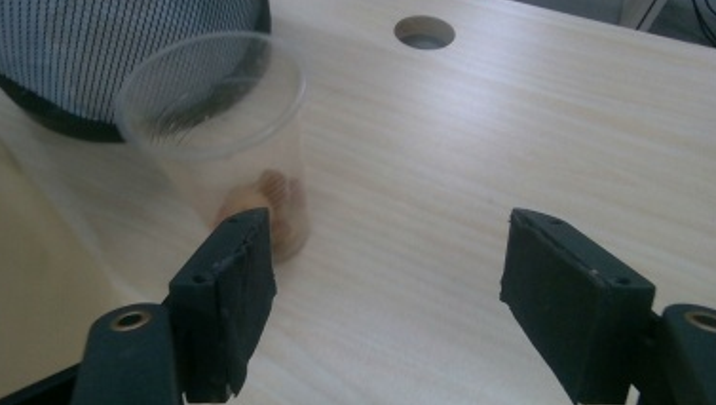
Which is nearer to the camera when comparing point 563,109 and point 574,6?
point 563,109

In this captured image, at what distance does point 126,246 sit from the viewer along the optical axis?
23.9 cm

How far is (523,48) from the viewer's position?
0.349 m

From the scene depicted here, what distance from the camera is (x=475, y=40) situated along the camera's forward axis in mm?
353

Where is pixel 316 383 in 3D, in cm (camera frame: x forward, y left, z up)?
(19.8, 2.0, -8.7)

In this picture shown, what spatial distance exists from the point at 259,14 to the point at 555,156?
22.7 centimetres

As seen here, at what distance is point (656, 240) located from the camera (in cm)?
24.8

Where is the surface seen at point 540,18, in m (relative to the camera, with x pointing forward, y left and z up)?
(0.376, -0.165, 0.167)

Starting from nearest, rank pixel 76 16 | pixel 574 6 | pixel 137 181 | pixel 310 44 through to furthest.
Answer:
pixel 76 16 → pixel 137 181 → pixel 310 44 → pixel 574 6

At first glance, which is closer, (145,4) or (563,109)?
(145,4)

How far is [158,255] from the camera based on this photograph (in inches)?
9.30

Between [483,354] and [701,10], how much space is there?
2.053m

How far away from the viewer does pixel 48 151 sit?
0.279 m

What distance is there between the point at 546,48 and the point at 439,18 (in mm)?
95

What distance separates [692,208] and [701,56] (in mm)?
173

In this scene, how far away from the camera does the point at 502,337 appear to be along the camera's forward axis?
213 mm

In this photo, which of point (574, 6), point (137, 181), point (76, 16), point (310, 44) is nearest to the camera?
point (76, 16)

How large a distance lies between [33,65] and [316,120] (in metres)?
0.168

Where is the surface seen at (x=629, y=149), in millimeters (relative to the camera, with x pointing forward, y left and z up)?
(289, -189, 37)

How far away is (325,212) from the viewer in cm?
25.6

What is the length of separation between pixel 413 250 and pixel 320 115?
0.124 m

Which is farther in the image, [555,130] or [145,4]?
[555,130]

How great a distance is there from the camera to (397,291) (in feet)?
0.745
